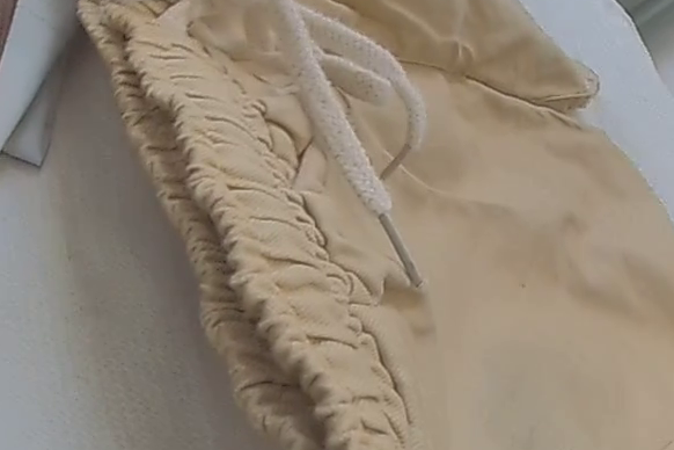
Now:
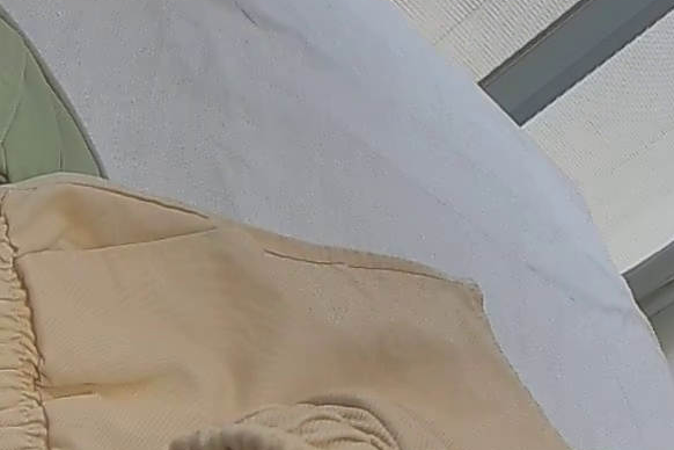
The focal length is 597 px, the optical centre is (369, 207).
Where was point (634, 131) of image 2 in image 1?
out of view
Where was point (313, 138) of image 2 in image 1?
out of view
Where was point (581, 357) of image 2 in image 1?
[566, 9]
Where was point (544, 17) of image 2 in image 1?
out of view
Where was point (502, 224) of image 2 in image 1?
out of view
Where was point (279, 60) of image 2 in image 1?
out of view
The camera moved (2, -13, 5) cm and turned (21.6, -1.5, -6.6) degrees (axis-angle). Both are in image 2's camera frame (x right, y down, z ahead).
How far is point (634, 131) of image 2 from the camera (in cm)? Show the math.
Same point in image 1: out of view, so can't triangulate
Depth: about 167.1 cm
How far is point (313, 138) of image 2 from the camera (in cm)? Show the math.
Same point in image 1: out of view, so can't triangulate
Depth: about 49.3 cm
